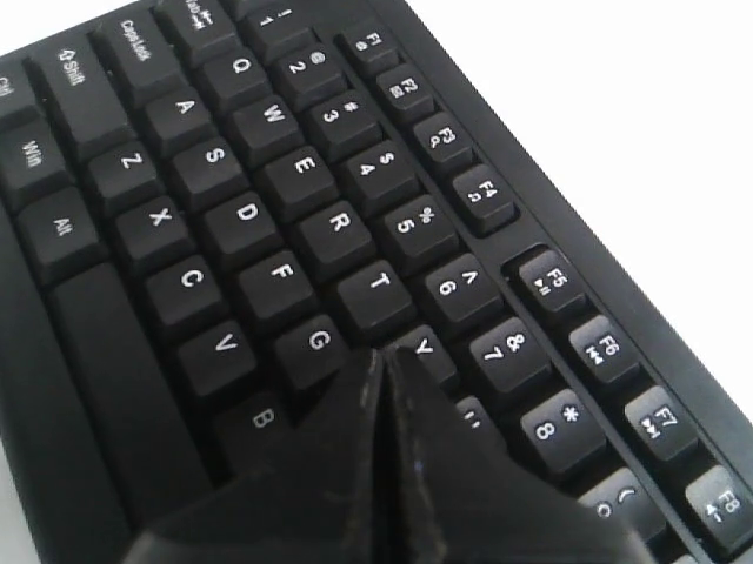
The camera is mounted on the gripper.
Gripper-to-keyboard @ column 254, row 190 alignment offset, please. A rough figure will do.
Answer:
0.03 metres to the left and 0.04 metres up.
